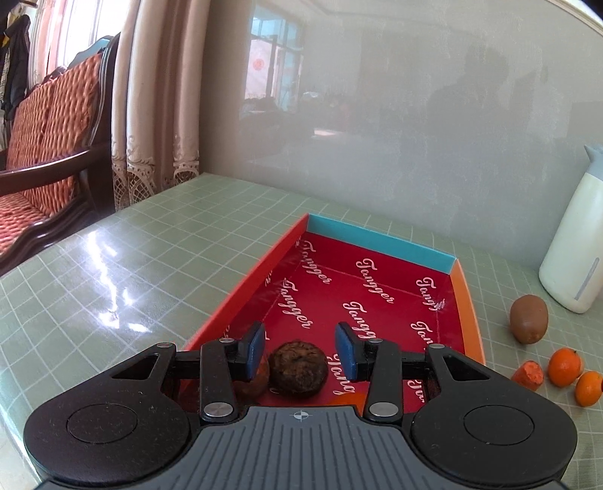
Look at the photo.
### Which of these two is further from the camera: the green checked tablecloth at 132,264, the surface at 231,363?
the green checked tablecloth at 132,264

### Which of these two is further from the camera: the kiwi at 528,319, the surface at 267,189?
the surface at 267,189

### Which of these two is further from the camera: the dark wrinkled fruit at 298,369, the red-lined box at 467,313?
the red-lined box

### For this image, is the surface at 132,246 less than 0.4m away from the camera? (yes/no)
yes

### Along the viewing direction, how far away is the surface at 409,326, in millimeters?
about 240mm

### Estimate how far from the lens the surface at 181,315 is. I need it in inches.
about 8.5in

